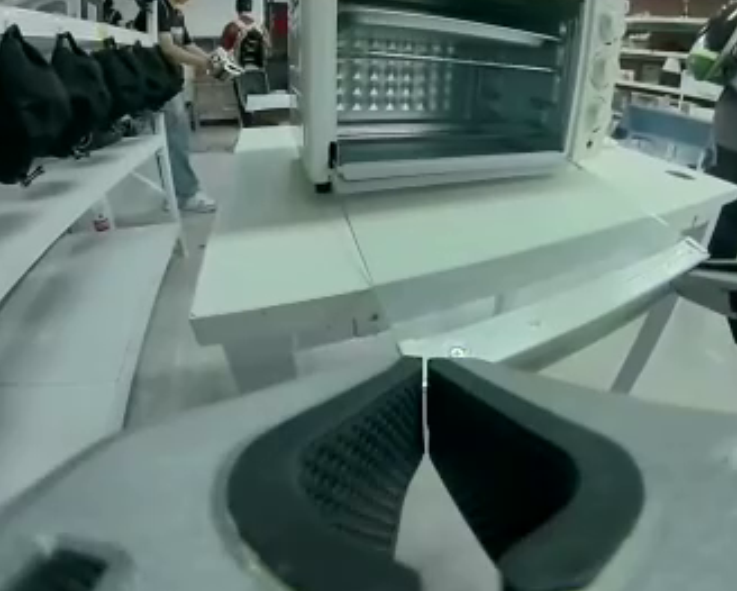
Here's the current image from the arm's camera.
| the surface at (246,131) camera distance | 62.7 centimeters |
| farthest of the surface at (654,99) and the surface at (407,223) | the surface at (654,99) |
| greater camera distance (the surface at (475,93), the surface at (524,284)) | the surface at (475,93) |
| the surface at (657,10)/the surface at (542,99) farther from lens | the surface at (657,10) |
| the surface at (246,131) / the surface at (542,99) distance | 56.5 centimeters |
